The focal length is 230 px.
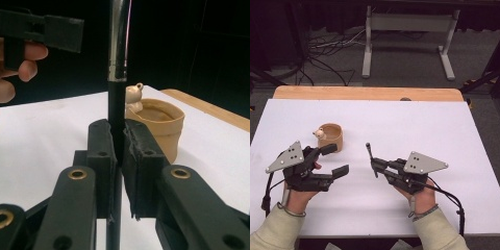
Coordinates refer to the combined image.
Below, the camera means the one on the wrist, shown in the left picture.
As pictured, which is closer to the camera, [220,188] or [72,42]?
[72,42]

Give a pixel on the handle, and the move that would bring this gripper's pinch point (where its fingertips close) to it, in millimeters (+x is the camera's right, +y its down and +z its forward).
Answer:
(115, 99), offset (2, -16, -30)

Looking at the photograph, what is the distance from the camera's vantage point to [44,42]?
7.14 inches

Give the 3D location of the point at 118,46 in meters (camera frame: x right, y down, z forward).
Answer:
(-0.003, -0.027, 0.078)

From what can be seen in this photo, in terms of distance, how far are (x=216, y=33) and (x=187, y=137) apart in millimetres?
1207

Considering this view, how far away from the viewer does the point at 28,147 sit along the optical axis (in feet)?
1.083

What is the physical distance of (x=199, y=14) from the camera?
139.4 cm

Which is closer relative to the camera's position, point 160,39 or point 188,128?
point 188,128

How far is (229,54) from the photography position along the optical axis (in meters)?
1.424

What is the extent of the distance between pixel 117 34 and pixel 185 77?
156.0 centimetres

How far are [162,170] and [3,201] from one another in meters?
0.229

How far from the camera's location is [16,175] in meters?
0.273

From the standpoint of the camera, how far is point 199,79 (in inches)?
60.47

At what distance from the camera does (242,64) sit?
1.430 m

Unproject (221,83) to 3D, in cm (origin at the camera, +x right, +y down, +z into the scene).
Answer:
(59.9, -25.9, 150.9)

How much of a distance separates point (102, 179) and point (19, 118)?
15.46 inches

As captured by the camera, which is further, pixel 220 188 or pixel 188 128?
pixel 188 128

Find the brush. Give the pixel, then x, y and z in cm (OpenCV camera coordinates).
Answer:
(118, 58), at (-0.3, -2.3, 7.9)

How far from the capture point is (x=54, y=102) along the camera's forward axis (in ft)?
1.605
